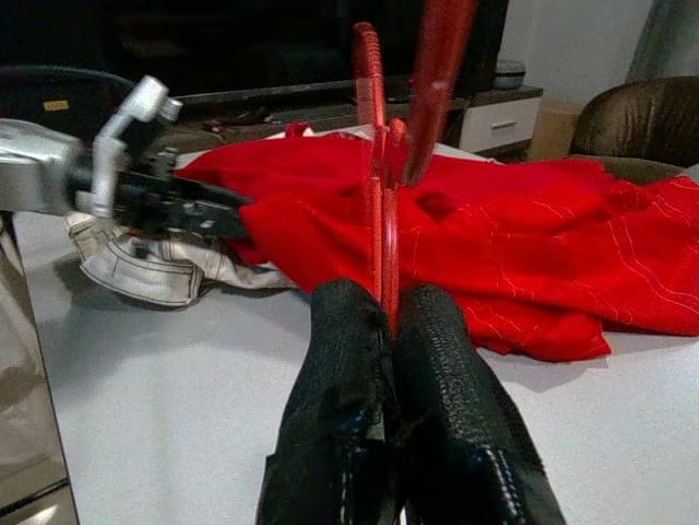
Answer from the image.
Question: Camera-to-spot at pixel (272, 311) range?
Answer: Looks like 346 millimetres.

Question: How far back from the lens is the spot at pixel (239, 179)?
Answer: Maybe 398 millimetres.

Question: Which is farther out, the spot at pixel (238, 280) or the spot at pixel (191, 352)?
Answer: The spot at pixel (238, 280) is the more distant one.

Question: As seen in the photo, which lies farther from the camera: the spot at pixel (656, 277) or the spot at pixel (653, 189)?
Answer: Looks like the spot at pixel (653, 189).

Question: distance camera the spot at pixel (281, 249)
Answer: The depth is 330 millimetres.

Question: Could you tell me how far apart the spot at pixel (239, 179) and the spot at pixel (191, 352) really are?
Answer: Approximately 164 millimetres.

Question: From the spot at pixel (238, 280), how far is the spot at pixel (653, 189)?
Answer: It comes to 469 millimetres.

